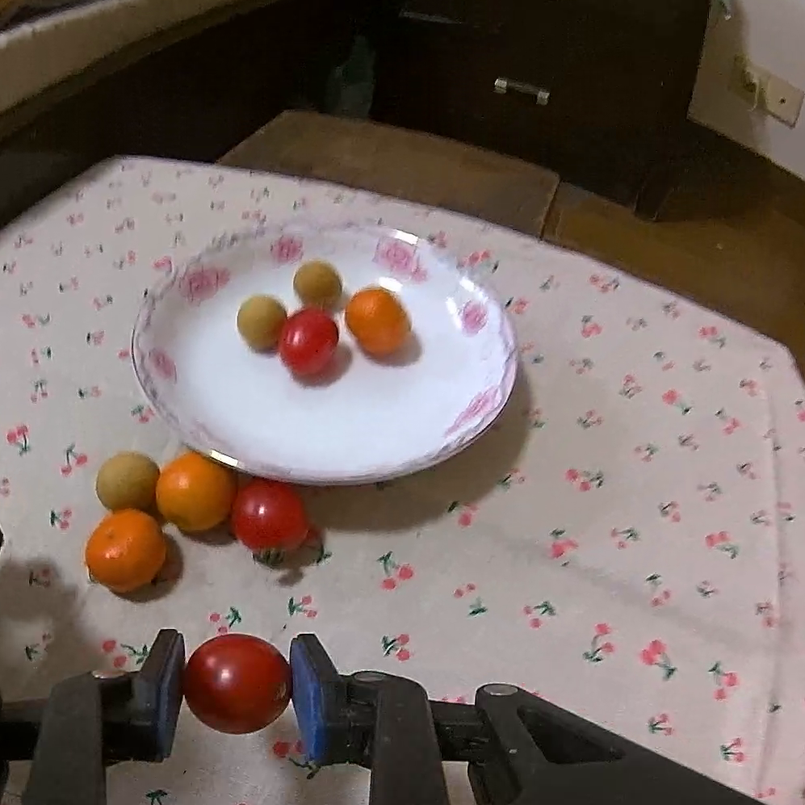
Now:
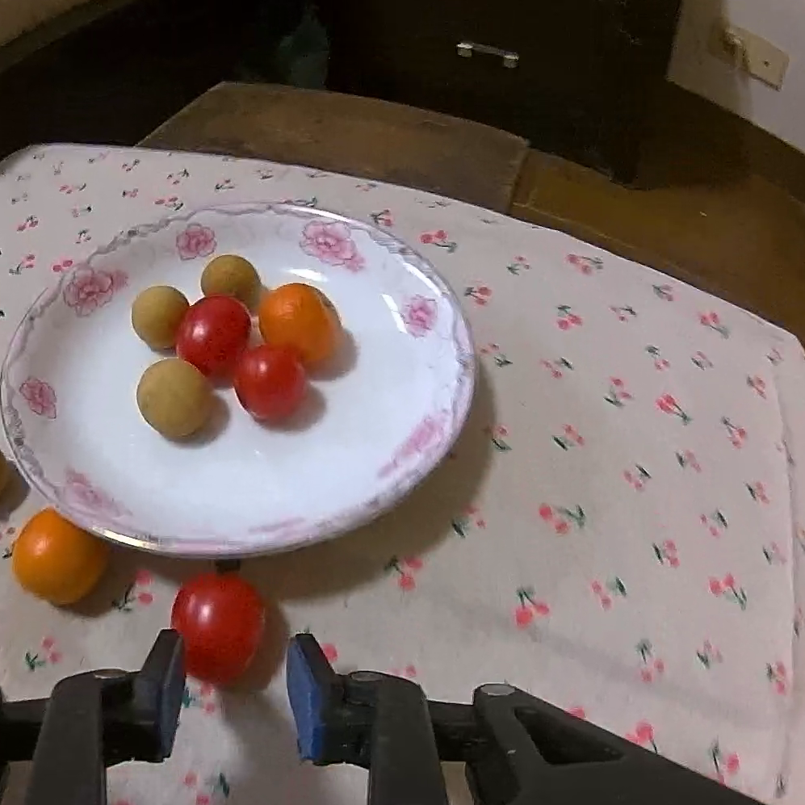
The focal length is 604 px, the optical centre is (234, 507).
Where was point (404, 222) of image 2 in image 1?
[456, 244]
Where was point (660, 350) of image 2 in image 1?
[666, 355]
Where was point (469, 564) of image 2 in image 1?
[513, 510]
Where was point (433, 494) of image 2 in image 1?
[482, 455]
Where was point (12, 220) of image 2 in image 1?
[109, 221]
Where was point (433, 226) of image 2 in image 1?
[480, 248]
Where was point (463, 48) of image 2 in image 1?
[499, 84]
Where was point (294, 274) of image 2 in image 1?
[373, 280]
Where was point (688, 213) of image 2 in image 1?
[706, 245]
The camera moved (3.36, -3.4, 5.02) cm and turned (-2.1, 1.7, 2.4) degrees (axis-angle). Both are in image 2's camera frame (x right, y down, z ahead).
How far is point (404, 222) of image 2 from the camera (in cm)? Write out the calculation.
Same point in image 1: (456, 244)
Lens distortion: too large to triangulate
Estimated depth ≈ 29.7 cm
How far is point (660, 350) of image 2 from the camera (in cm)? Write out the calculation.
Same point in image 1: (666, 355)
Lens distortion: too large to triangulate
Estimated depth ≈ 24.1 cm
